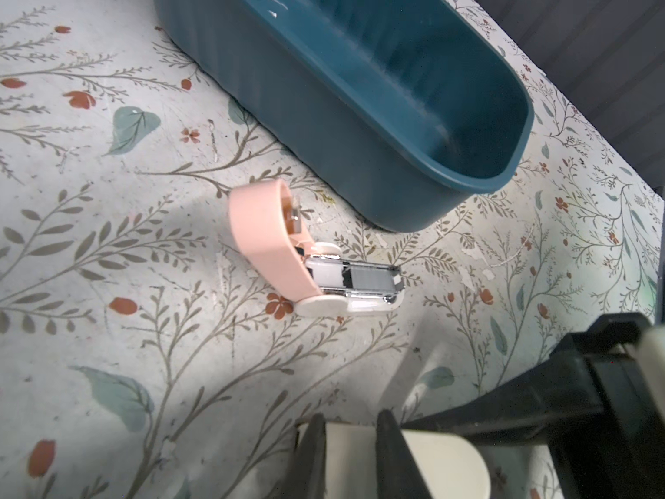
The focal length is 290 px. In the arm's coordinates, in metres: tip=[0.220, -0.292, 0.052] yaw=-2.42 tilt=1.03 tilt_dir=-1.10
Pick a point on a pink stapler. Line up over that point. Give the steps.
Pink stapler: pixel (331, 287)
Spot straight below the gripper: (345, 430)
Error right in the picture ≈ 0.000 m
Error up in the picture ≈ 0.055 m
Picture right, in the arm's axes = (cos(yaw), sin(yaw)) = (cos(-2.42), sin(-2.42)) = (-0.751, -0.661)
Picture up, in the arm's axes = (-sin(yaw), cos(yaw)) = (0.661, -0.751)
Move = error right × picture right + error up × picture up = 0.000 × (-0.751, -0.661) + 0.055 × (0.661, -0.751) = (0.036, -0.041) m
New position = tip + move = (0.220, -0.292) + (0.036, -0.041) = (0.256, -0.333) m
Length of the move = √(0.036² + (-0.041)²) = 0.055 m
Lined up to begin with (within 0.02 m)? 0.055 ≥ 0.02, so no
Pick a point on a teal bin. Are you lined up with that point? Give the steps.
Teal bin: pixel (378, 85)
Spot straight below the gripper: (345, 430)
Error right in the picture ≈ 0.040 m
Error up in the picture ≈ 0.243 m
Picture right, in the arm's axes = (cos(yaw), sin(yaw)) = (cos(-2.42), sin(-2.42)) = (-0.751, -0.661)
Picture up, in the arm's axes = (-sin(yaw), cos(yaw)) = (0.661, -0.751)
Move = error right × picture right + error up × picture up = 0.040 × (-0.751, -0.661) + 0.243 × (0.661, -0.751) = (0.131, -0.209) m
New position = tip + move = (0.220, -0.292) + (0.131, -0.209) = (0.351, -0.501) m
Length of the move = √(0.131² + (-0.209)²) = 0.247 m
Lined up (within 0.02 m)? 0.247 ≥ 0.02, so no
